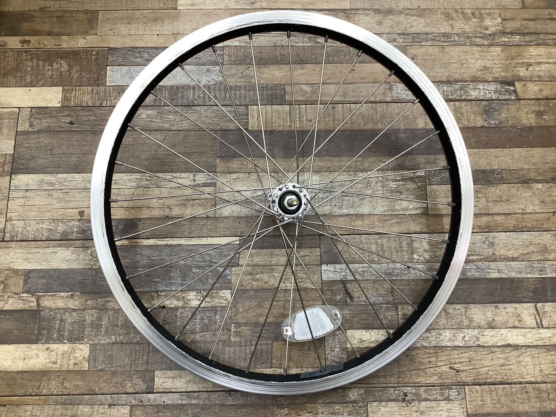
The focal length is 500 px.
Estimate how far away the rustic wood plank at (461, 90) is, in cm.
66.8
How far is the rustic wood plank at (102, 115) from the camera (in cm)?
65.7
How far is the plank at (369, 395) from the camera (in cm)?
57.7
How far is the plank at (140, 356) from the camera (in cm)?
59.9
